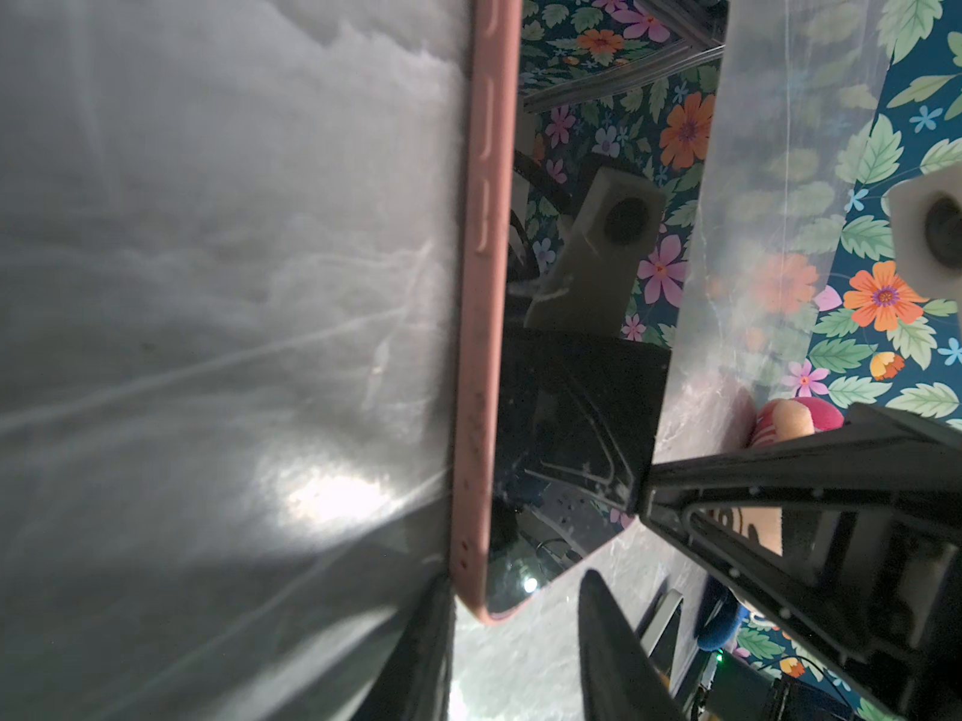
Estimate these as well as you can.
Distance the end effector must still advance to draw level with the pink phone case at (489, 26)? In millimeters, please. Roughly 21 millimeters
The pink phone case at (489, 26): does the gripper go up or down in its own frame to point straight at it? Up
